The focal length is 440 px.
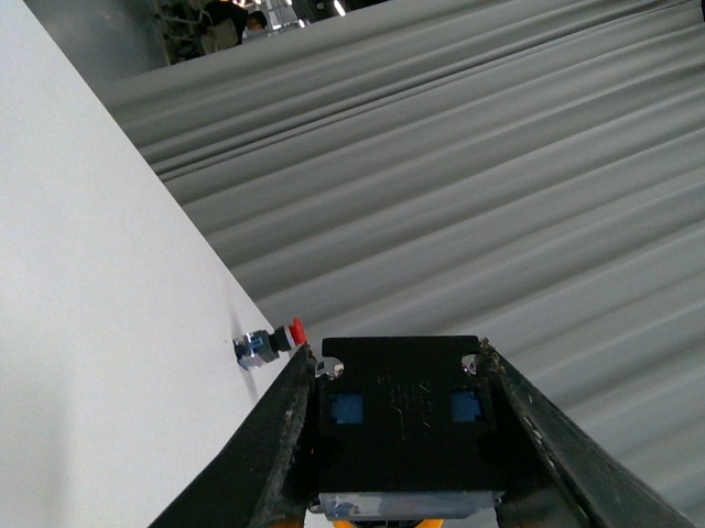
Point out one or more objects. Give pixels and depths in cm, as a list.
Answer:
- red button [297,331]: 51.6 cm

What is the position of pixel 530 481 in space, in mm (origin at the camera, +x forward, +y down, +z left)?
(68, 33, -28)

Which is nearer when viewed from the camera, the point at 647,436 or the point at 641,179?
the point at 647,436

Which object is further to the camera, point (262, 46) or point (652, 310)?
point (262, 46)

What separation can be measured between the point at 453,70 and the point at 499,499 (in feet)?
4.824

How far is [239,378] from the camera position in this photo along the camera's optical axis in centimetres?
49.0

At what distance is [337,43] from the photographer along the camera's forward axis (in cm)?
132.7

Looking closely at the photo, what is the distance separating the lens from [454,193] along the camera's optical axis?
4.101ft

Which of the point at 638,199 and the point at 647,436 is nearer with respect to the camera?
the point at 647,436

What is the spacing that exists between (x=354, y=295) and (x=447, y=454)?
106.8 centimetres

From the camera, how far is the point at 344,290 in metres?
1.151

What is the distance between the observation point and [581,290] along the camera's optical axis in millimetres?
1127

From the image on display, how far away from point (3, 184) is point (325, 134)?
1.138m

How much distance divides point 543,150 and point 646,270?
17.16 inches

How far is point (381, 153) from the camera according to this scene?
1.279m

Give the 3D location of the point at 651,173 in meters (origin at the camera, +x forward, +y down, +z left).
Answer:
(1.268, -0.284, -0.871)

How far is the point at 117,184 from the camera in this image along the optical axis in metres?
0.365

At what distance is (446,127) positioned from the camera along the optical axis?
4.286ft
